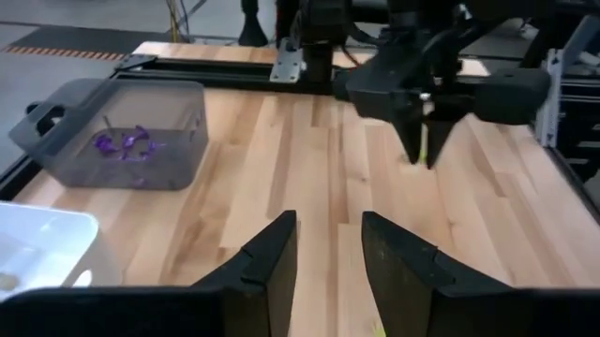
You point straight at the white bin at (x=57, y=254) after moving 27 cm to the left and 13 cm down.
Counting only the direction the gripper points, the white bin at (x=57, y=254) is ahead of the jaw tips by 17 cm.
